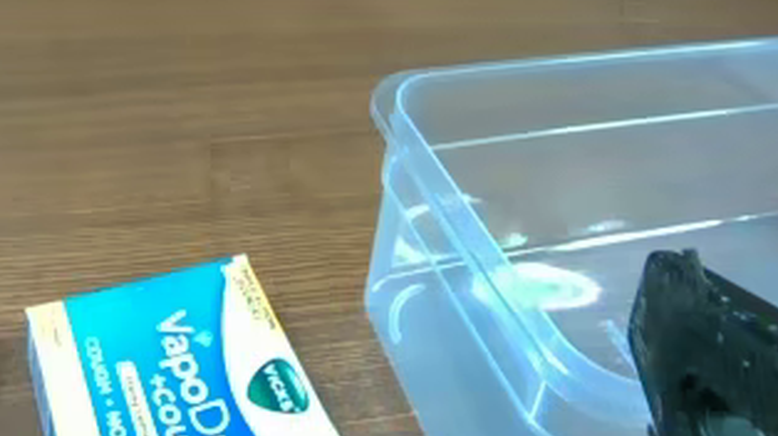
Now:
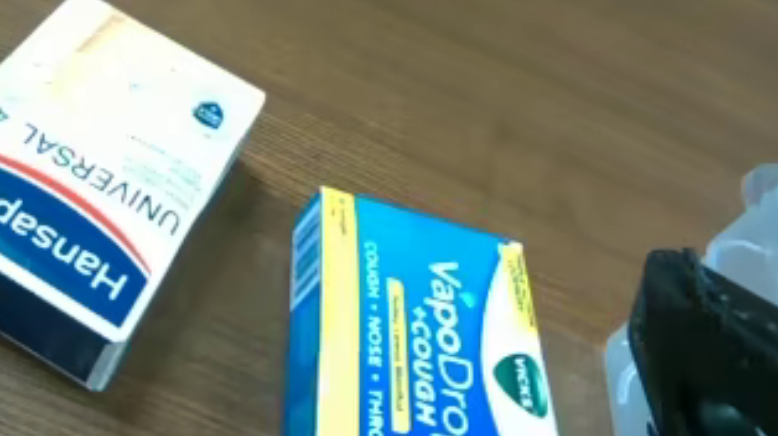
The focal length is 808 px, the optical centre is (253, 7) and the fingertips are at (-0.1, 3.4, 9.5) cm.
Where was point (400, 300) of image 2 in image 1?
[134, 379]
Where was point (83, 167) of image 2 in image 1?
out of view
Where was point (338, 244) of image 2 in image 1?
[57, 359]
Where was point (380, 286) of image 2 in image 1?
[110, 377]
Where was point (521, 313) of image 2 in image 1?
[259, 321]
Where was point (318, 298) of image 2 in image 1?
[52, 425]
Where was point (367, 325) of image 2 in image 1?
[107, 424]
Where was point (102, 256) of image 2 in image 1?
out of view
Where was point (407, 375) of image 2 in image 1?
out of view
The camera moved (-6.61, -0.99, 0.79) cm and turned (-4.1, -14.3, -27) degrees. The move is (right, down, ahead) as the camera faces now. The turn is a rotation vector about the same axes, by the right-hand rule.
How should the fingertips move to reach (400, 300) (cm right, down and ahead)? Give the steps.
In image 1: (134, 379)
Lens distortion: small
With the camera's turn undone = (134, 379) rotated by (4.1, 14.3, 27) degrees = (195, 260)
Disparity in x = 195 - 400 = -205 px
Pixels from centre = 195 - 253 = -58 px
Depth = (focal length * move right - pixels from centre * move ahead) / disparity = (808 * (-6.61) - (-58) * 0.79) / (-205) = (-5340.88 - (-45.82)) / (-205) = -5295.06 / (-205) = 25.8 cm
Right of the camera = (x - centre x) * depth / focal length = (400 - 253) * 25.8 / 808 = 4.7 cm
Down from the camera = (y - centre y) * depth / focal length = (300 - 7) * 25.8 / 808 = 9.4 cm
From the fingertips = (right, down, depth) - fingertips = (4.7, 9.4, 25.8) - (-0.1, 3.4, 9.5) = (4.8, 6.0, 16.3) cm
Is that point where the fingertips would close? no
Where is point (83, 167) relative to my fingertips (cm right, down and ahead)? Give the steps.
In image 1: out of view, so can't triangulate
Estimated depth ≈ 23.8 cm
Right of the camera = (x - centre x) * depth / focal length = (83 - 253) * 23.8 / 808 = -5.0 cm
Down from the camera = (y - centre y) * depth / focal length = (167 - 7) * 23.8 / 808 = 4.7 cm
From the fingertips = (right, down, depth) - fingertips = (-5.0, 4.7, 23.8) - (-0.1, 3.4, 9.5) = (-4.9, 1.3, 14.3) cm
Is that point where the fingertips would close? no
